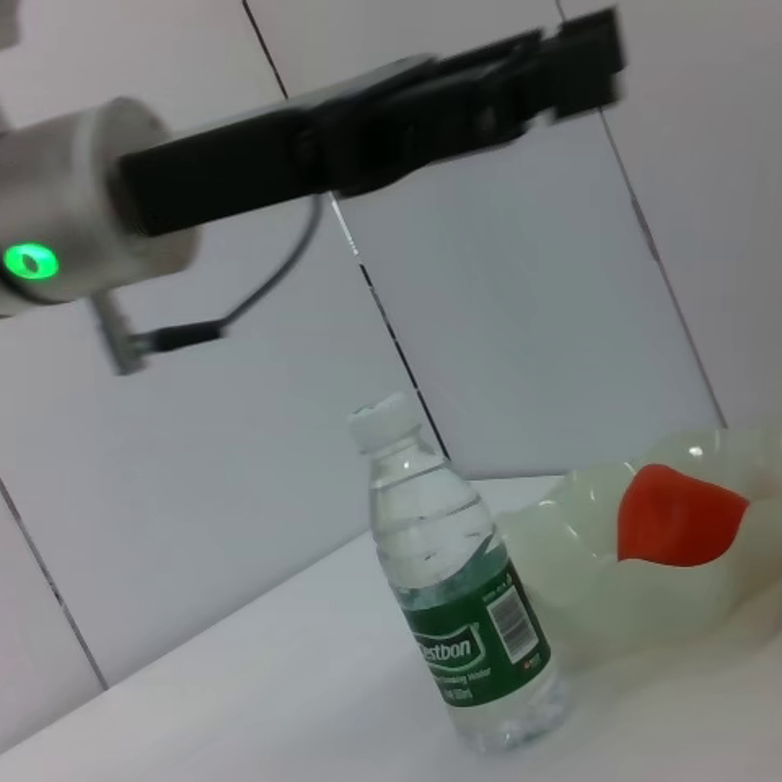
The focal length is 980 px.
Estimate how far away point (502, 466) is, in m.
0.978
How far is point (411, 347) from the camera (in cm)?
101.4
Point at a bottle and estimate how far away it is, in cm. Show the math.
Pixel: (458, 611)
Edges: (376, 405), (525, 742)
Apparent span = √((525 − 376)² + (742 − 405)²) = 368 px
Actual span ≈ 17.1 cm
Depth = focal length × actual span ÷ apparent span = 980 × 17.1 ÷ 368 = 45.5 cm
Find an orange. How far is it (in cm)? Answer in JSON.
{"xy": [676, 510], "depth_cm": 52.7}
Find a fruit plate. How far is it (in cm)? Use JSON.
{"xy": [645, 608], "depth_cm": 48.7}
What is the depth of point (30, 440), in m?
0.859
